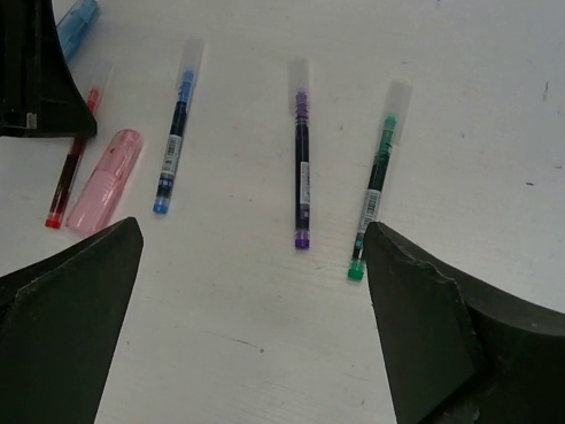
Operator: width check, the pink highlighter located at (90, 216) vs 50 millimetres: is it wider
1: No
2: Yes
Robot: 1
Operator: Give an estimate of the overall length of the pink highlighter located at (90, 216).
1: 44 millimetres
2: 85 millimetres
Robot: 2
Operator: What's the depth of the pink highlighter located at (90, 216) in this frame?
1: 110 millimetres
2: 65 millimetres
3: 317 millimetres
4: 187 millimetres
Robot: 3
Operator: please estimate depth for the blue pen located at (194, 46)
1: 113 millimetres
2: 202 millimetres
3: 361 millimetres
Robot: 3
